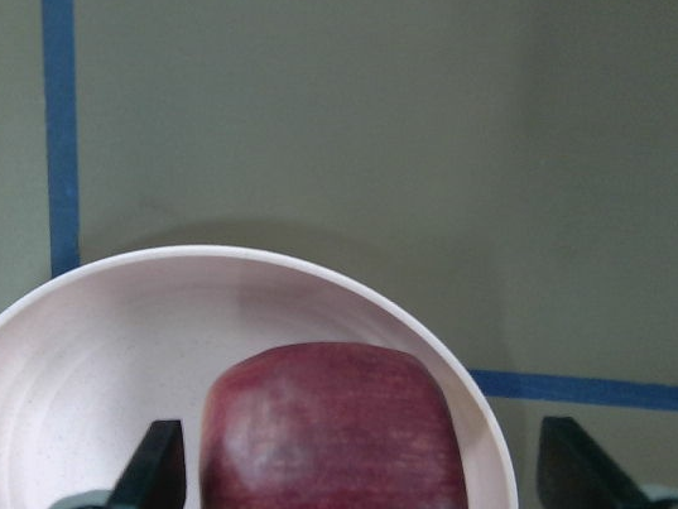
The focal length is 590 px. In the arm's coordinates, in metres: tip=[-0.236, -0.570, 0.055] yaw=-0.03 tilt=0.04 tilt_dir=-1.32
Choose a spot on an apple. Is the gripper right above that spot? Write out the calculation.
Apple: pixel (333, 491)
Going straight down, the gripper lands at: (359, 437)
Offset right in the picture ≈ -0.008 m
Offset up in the picture ≈ 0.001 m
Picture right, in the arm's axes = (cos(yaw), sin(yaw)) = (cos(-0.03), sin(-0.03)) = (1.000, -0.030)
Picture up, in the arm's axes = (-sin(yaw), cos(yaw)) = (0.030, 1.000)
Move = offset right × picture right + offset up × picture up = -0.008 × (1.000, -0.030) + 0.001 × (0.030, 1.000) = (-0.008, 0.001) m
Goal = tip + move = (-0.236, -0.570) + (-0.008, 0.001) = (-0.244, -0.569) m
Length of the move = √((-0.008)² + 0.001²) = 0.008 m
Lined up (within 0.02 m)? 0.008 < 0.02, so yes
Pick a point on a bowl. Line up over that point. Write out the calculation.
Bowl: pixel (118, 346)
Going straight down, the gripper lands at: (359, 437)
Offset right in the picture ≈ -0.080 m
Offset up in the picture ≈ 0.012 m
Picture right, in the arm's axes = (cos(yaw), sin(yaw)) = (cos(-0.03), sin(-0.03)) = (1.000, -0.030)
Picture up, in the arm's axes = (-sin(yaw), cos(yaw)) = (0.030, 1.000)
Move = offset right × picture right + offset up × picture up = -0.080 × (1.000, -0.030) + 0.012 × (0.030, 1.000) = (-0.080, 0.014) m
Goal = tip + move = (-0.236, -0.570) + (-0.080, 0.014) = (-0.316, -0.556) m
Length of the move = √((-0.080)² + 0.014²) = 0.081 m
Lined up already (within 0.02 m)? 0.081 ≥ 0.02, so no
